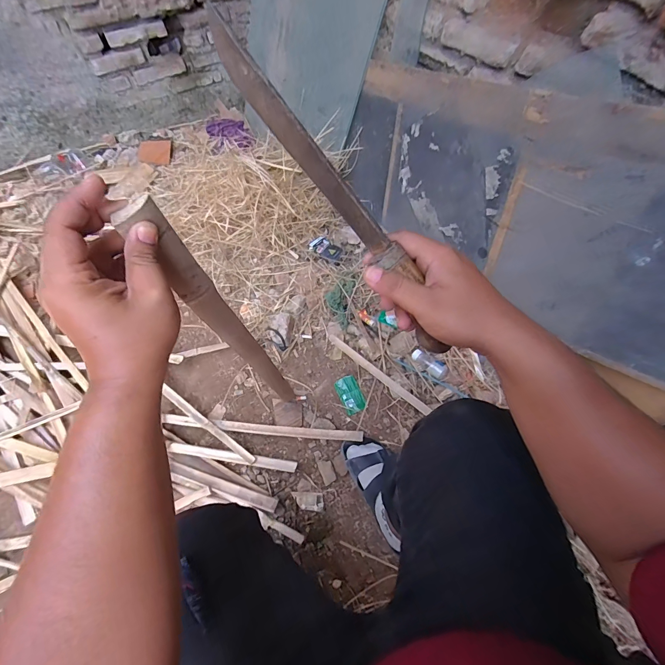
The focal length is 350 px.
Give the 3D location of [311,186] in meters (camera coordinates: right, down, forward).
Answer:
(-0.068, -0.483, 1.146)

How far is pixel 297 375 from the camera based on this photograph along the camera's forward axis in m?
0.955

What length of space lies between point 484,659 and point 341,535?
493 mm

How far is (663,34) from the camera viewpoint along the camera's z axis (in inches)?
21.28

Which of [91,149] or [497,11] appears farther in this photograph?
[91,149]

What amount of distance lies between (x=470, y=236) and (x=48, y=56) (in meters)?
1.696

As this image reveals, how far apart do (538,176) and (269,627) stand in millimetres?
784

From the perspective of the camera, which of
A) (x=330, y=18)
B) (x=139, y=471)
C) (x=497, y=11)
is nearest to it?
(x=139, y=471)

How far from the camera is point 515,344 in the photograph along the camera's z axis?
278 mm

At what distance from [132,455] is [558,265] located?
759 mm

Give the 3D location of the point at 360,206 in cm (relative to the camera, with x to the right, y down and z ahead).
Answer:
(2.3, -10.4, 28.6)

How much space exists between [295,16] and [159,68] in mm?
675

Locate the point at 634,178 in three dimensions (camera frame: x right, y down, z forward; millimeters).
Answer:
(453, -231, 521)

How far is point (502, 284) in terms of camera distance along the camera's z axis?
0.784 metres

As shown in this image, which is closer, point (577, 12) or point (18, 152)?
point (577, 12)

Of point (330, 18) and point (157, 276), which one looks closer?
point (157, 276)

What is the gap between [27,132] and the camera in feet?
4.701

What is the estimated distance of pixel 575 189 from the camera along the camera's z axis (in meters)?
0.594

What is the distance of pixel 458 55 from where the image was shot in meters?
0.850

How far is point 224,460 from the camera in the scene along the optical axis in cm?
82.8

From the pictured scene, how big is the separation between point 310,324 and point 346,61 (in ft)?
2.731

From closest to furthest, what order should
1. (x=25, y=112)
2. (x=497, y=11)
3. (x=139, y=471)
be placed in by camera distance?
1. (x=139, y=471)
2. (x=497, y=11)
3. (x=25, y=112)

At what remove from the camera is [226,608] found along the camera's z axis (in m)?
0.354
